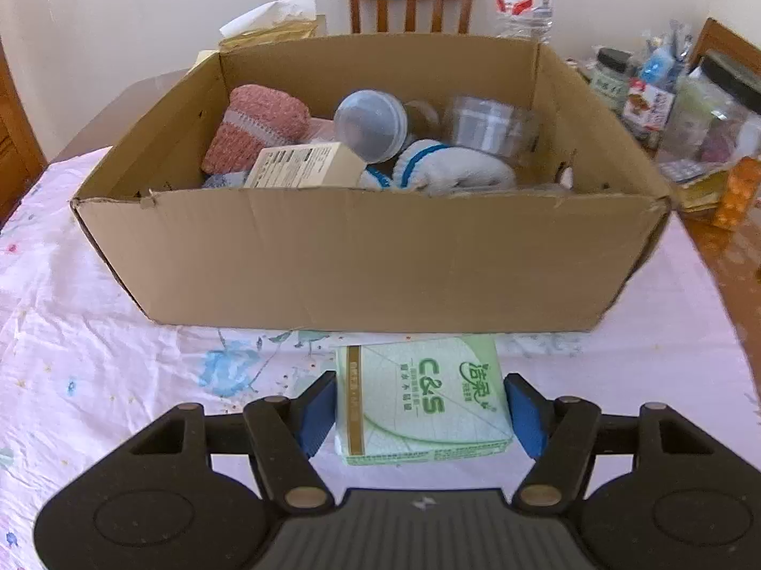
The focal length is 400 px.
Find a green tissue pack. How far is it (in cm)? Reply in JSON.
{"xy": [414, 399], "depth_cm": 13.2}
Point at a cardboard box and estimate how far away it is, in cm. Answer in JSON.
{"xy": [325, 257], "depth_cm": 16.8}
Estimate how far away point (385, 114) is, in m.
0.249
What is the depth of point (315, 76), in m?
0.301
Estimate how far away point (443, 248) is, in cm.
16.3
